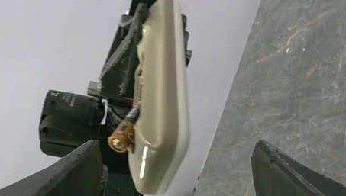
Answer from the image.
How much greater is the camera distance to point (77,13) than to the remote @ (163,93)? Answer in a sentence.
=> Point (77,13) is farther by 59.9 cm.
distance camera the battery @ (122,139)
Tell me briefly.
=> About 16.2 cm from the camera.
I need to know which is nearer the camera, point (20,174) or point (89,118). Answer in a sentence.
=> Point (89,118) is nearer.
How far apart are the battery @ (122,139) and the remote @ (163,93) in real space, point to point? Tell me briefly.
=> ~3.1 cm
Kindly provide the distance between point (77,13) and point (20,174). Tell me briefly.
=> Best guess: 38.4 cm.
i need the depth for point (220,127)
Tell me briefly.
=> Somewhere near 75.5 cm.
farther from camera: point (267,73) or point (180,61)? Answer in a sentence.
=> Point (267,73) is more distant.
